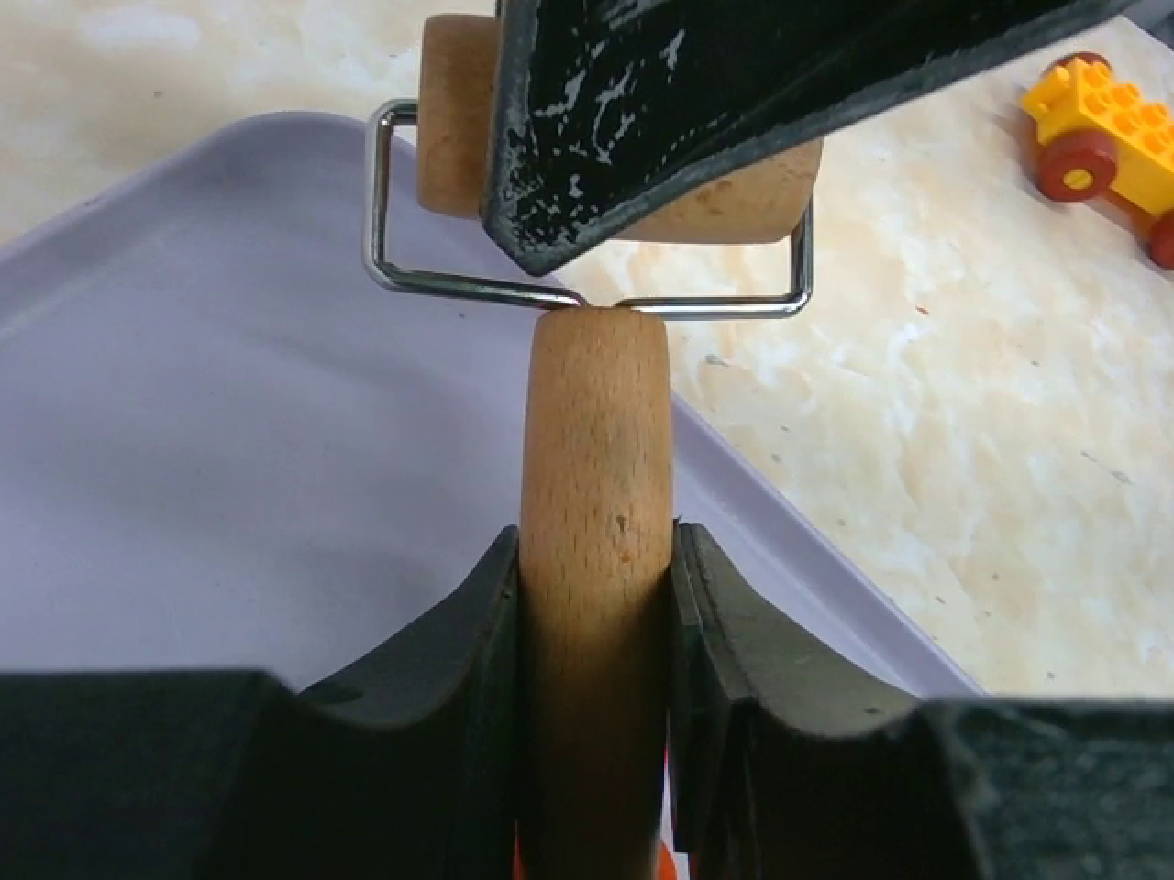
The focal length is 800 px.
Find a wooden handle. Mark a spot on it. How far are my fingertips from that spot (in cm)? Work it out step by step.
Where the fingertips would meet: at (607, 543), depth ~ 14.9 cm
Wooden handle: at (597, 523), depth ~ 11.3 cm
Forward = object depth - fingertip depth = 11.3 - 14.9 = -3.6 cm
Right of the fingertips ~ -0.1 cm
Down from the fingertips ~ -0.7 cm
Straight-line distance = sqrt(forward**2 + right**2 + down**2) = sqrt((-3.6)**2 + (-0.1)**2 + (-0.7)**2) = 3.7 cm
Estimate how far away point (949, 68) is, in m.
0.084
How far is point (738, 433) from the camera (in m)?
0.218
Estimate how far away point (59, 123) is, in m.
0.174
